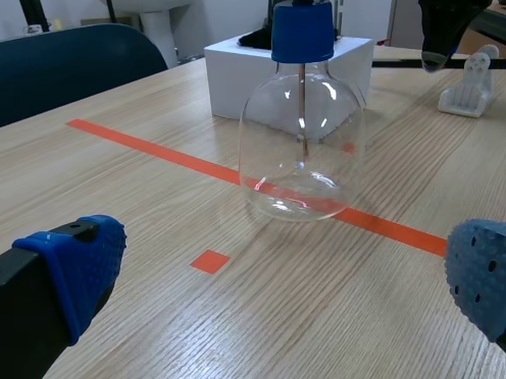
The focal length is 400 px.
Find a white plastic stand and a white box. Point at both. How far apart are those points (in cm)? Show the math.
White plastic stand: at (468, 99), depth ≈ 46.0 cm
White box: at (237, 68), depth ≈ 43.8 cm
Difference across the image ≈ 26.9 cm
Depth difference = 46.0 − 43.8 = 2.2 cm
Distance = √(difference across the image² + depth difference²) = √(26.9² + 2.2²) = 27.0 cm
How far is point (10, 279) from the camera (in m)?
0.073
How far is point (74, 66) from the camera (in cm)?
61.4
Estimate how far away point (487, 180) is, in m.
0.343
